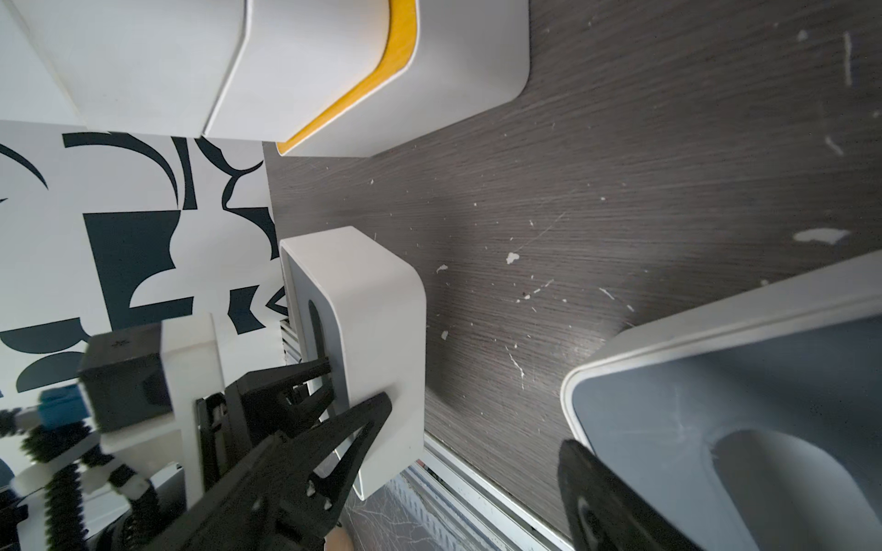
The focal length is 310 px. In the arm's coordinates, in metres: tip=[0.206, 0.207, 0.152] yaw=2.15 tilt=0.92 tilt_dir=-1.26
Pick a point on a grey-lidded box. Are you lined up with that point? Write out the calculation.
Grey-lidded box: pixel (377, 305)
Where the gripper would land if it went straight down: (615, 332)
Gap right in the image ≈ -0.089 m
Gap up in the image ≈ 0.014 m
Image right, in the arm's axes = (cos(yaw), sin(yaw)) = (cos(2.15), sin(2.15)) = (-0.547, 0.837)
Image up, in the arm's axes = (-sin(yaw), cos(yaw)) = (-0.837, -0.547)
Move = gap right × image right + gap up × image up = -0.089 × (-0.547, 0.837) + 0.014 × (-0.837, -0.547) = (0.037, -0.082) m
Target = tip + move = (0.206, 0.207) + (0.037, -0.082) = (0.243, 0.125) m
Distance to move = √(0.037² + (-0.082)²) = 0.090 m
Lined up (within 0.02 m)? 0.090 ≥ 0.02, so no
